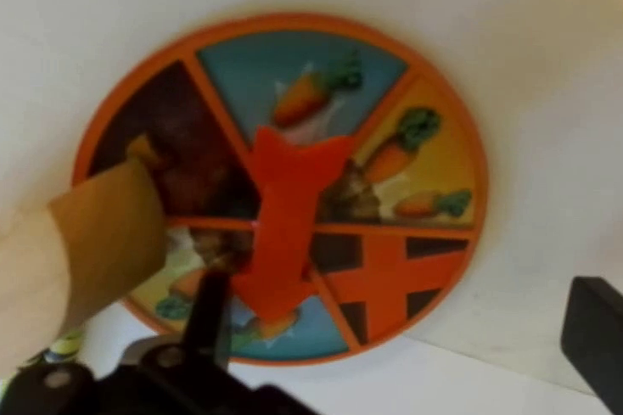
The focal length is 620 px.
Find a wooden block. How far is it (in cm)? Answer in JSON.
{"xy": [80, 253], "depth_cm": 12.7}
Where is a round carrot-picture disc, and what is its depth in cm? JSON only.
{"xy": [305, 75], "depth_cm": 12.9}
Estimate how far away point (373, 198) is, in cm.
14.8
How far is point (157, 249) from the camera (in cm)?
14.6
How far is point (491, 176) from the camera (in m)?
0.148
